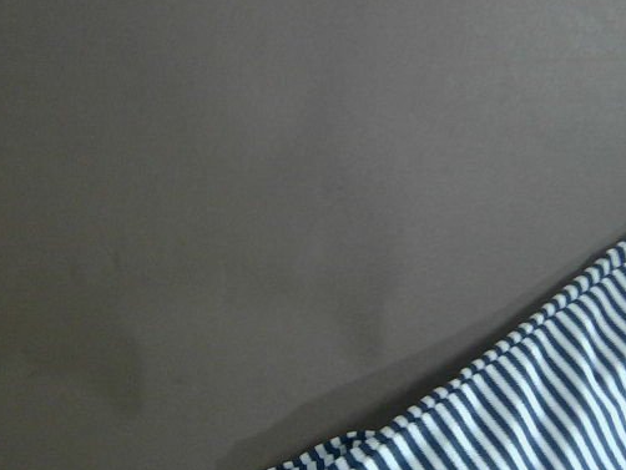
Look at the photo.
Depth reading at the spot at pixel (x=266, y=206)? Answer in inches. Tell me briefly.
Somewhere near 8.1in.
Need depth of the spot at pixel (x=336, y=424) from the camera. Answer in inches. Answer in a sentence.
It's about 8.3in away.
The spot at pixel (x=266, y=206) to the spot at pixel (x=336, y=424), how far? Answer in inches. Tell me briefly.
Just about 3.3in.
Tell me the distance between the camera and the spot at pixel (x=524, y=170). Answer in inches. Answer in a sentence.
It's 9.0in away.
